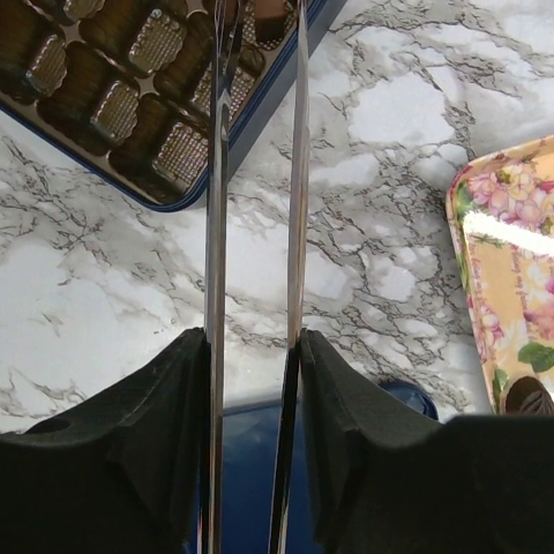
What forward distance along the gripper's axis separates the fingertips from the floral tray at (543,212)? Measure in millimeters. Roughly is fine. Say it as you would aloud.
One hundred fourteen millimetres.
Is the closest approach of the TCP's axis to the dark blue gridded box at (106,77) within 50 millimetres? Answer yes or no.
No.
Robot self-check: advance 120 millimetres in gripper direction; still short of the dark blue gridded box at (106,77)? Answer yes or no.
Yes.
